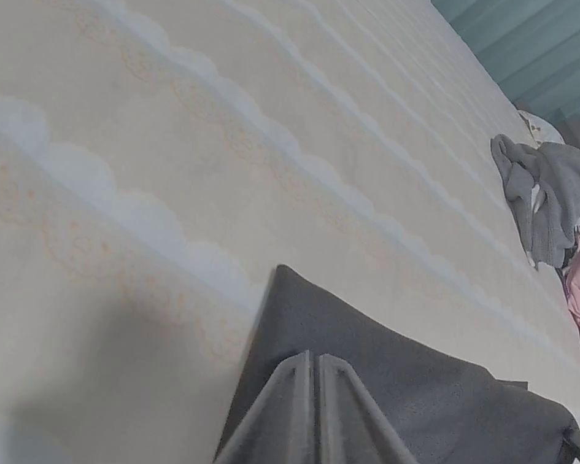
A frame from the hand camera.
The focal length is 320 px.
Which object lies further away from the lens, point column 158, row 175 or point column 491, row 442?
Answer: point column 491, row 442
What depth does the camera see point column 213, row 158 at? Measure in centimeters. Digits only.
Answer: 12.6
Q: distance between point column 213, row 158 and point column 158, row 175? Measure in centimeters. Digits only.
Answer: 2.5
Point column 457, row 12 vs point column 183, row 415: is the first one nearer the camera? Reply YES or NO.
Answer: NO
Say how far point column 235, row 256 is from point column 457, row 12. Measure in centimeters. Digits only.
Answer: 152.0
